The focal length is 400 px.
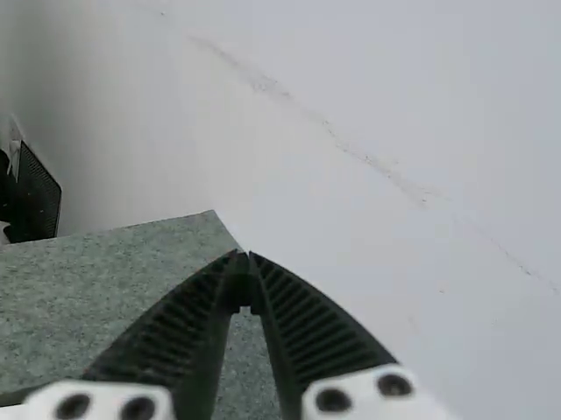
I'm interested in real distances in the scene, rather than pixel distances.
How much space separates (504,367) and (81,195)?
786mm

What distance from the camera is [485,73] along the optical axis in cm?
25.7

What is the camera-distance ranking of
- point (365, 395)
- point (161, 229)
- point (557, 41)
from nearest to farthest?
point (365, 395)
point (557, 41)
point (161, 229)

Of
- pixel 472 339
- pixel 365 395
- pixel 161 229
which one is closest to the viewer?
pixel 365 395

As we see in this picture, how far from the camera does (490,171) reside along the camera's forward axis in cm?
26.7

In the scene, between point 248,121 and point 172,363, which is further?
point 248,121

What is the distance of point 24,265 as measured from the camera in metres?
0.427

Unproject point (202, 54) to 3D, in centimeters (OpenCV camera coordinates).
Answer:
(-8.5, -17.4, 46.1)

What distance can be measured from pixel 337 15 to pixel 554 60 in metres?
0.163

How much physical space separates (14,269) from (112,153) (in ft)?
0.999

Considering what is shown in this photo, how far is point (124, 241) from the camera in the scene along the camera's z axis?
50.4 centimetres

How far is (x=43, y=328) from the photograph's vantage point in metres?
0.376

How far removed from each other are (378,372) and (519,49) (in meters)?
0.241

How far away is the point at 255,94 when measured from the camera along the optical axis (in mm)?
412

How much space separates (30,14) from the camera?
0.825 meters

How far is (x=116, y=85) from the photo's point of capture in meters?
0.623

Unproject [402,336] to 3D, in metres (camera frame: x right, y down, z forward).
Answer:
(0.109, 0.113, 0.342)

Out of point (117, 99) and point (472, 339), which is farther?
point (117, 99)

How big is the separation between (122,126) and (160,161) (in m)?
0.119

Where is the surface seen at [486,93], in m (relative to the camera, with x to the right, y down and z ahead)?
(0.136, -0.073, 0.259)

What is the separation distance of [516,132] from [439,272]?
0.115 meters

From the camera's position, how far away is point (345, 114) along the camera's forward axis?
0.339 meters

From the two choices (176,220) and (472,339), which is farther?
(176,220)
